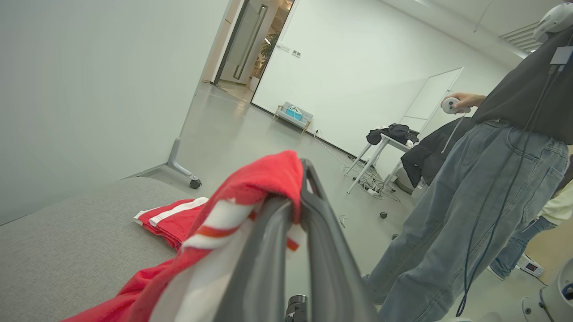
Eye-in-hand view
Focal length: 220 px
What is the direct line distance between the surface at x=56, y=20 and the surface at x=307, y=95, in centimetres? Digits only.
353.9

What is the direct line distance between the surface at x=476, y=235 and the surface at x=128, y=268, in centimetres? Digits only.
81.9

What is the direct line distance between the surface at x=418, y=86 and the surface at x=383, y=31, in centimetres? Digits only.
107.3

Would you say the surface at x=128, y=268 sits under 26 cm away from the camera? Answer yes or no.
No

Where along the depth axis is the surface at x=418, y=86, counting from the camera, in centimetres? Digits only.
361.9

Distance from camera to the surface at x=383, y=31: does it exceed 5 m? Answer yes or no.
No

